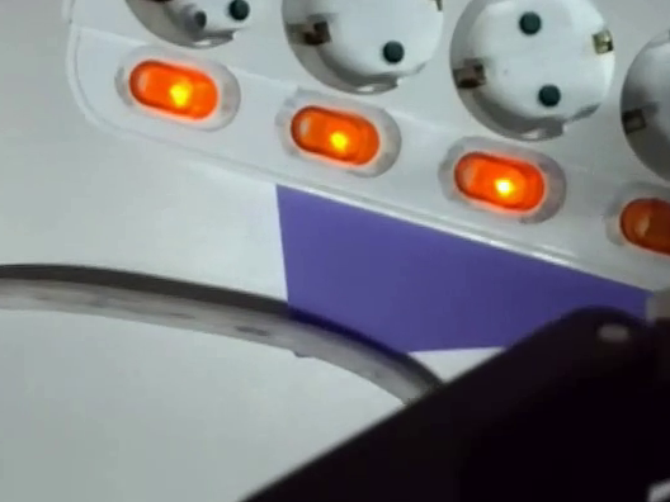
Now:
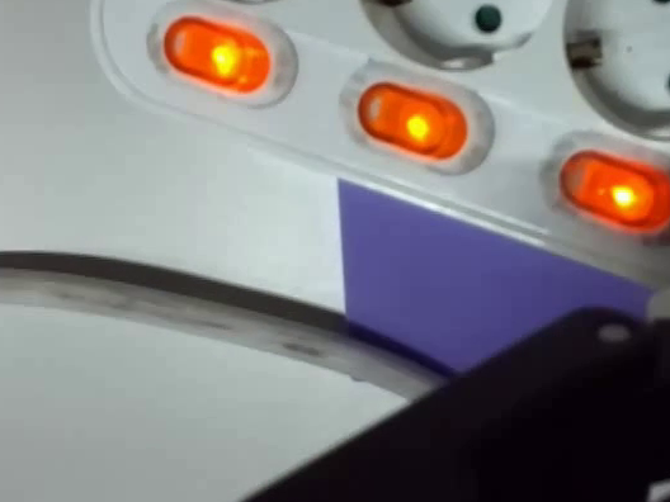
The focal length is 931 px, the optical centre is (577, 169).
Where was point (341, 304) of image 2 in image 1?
[283, 292]
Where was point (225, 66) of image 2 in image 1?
[180, 98]
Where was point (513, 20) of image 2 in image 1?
[413, 53]
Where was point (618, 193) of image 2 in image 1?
[500, 184]
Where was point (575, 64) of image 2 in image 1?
[462, 84]
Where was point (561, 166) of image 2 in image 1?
[454, 165]
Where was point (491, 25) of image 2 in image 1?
[396, 57]
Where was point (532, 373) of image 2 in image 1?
on the gripper
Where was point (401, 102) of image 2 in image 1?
[325, 120]
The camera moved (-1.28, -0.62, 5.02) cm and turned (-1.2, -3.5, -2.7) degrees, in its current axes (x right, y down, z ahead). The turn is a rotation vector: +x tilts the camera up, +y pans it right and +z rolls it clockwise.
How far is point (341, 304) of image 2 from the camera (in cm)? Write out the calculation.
Match in image 1: (283, 292)
Lens distortion: small
Corrected for the turn = (283, 292) rotated by (1.2, 3.5, 2.7) degrees = (340, 258)
Shift in y = 258 - 304 = -46 px
Pixels from centre = 258 - 169 = 89 px
Depth = (focal length × move down - pixels from centre × move ahead) / shift = (931 × (-0.62) - 89 × 5.02) / (-46) = (-577.22 - 446.78) / (-46) = -1024 / (-46) = 22.3 cm
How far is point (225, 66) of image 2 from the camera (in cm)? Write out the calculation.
Match in image 1: (180, 98)
Lens distortion: small
Corrected for the turn = (180, 98) rotated by (1.2, 3.5, 2.7) degrees = (249, 63)
Shift in x = 249 - 225 = 24 px
Pixels from centre = 249 - 577 = -328 px
Depth = (focal length × move right - pixels from centre × move ahead) / shift = (931 × (-1.28) - (-328) × 5.02) / 24 = (-1191.68 - (-1646.56)) / 24 = 454.88 / 24 = 19.0 cm
